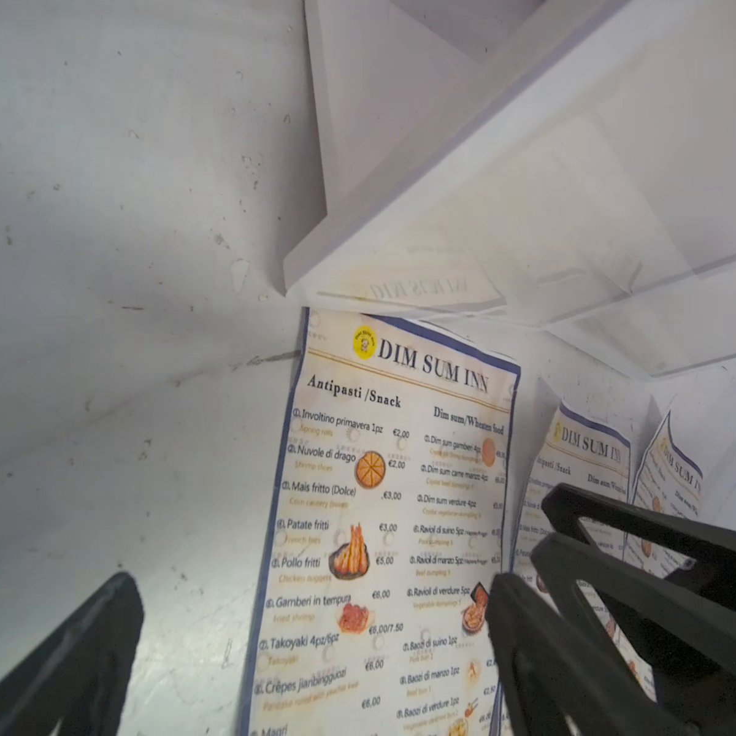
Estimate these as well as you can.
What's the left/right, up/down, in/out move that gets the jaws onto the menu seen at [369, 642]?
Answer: 1.9 centimeters right, then 8.3 centimeters down, then 3.9 centimeters forward.
